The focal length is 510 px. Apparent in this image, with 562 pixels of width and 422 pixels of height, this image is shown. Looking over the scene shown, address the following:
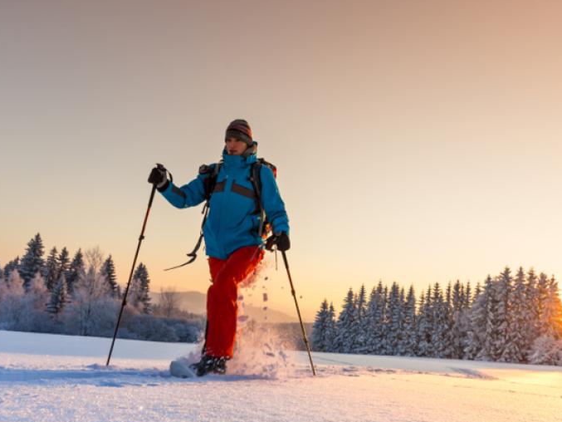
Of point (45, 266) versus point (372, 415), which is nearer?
point (372, 415)

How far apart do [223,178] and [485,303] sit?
48.8 metres

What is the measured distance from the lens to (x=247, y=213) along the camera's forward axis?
4.11 meters

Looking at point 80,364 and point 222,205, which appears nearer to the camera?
point 80,364

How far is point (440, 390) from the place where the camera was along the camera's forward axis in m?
2.88

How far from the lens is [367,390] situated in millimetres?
2633

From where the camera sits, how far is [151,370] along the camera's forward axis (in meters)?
3.19

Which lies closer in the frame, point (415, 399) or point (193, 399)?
point (193, 399)

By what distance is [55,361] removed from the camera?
3169 millimetres

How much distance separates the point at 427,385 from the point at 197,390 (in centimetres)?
158

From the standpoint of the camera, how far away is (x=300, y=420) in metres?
1.59

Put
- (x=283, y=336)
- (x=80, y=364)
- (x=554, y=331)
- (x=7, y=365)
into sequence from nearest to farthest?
(x=7, y=365) < (x=80, y=364) < (x=283, y=336) < (x=554, y=331)

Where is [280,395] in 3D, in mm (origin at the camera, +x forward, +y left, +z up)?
(2202, 3, -800)

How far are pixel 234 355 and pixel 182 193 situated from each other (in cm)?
156

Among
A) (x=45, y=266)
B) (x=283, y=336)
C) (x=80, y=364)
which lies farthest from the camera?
(x=45, y=266)

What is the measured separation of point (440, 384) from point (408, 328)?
55.6 meters

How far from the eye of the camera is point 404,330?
184 feet

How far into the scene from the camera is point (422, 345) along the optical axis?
54.0 meters

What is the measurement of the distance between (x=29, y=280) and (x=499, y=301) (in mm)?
55188

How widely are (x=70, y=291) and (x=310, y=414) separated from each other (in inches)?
2783

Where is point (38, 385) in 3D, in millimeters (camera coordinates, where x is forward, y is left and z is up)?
(2017, 961, -690)

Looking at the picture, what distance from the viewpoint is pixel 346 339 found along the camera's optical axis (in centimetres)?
5971

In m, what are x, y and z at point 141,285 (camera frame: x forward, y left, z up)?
(70.54, 19.35, -10.34)
